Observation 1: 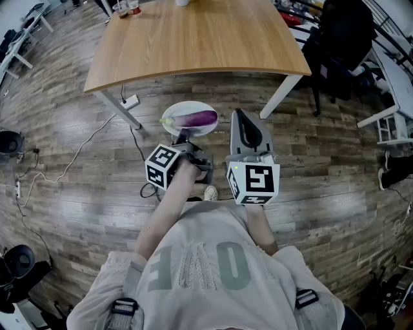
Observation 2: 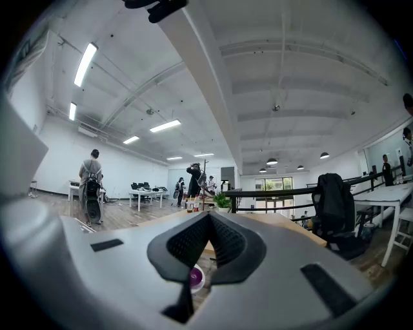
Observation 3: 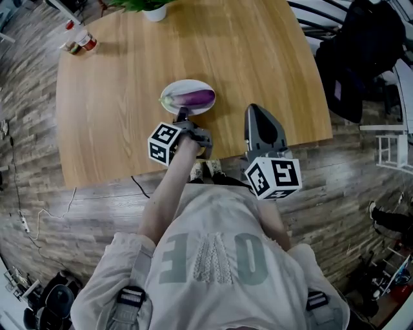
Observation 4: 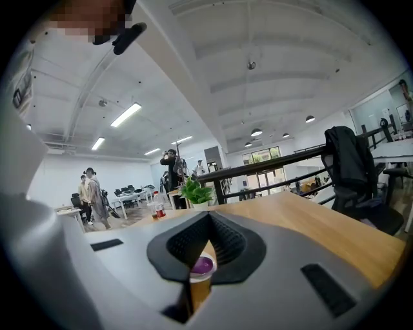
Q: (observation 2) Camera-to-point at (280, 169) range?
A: The camera is 5.83 m from the point at (280, 169).
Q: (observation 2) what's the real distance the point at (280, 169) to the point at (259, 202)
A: The distance is about 3.08 m.
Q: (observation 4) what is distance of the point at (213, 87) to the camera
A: The camera is 2.66 m from the point at (213, 87).
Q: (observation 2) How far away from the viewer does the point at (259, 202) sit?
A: About 7.00 m from the camera.
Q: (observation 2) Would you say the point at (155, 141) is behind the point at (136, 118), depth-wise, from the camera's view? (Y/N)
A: Y
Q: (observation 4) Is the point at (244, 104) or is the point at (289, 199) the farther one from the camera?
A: That's the point at (244, 104).
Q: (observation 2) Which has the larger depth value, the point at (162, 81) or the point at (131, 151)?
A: The more distant is the point at (131, 151).
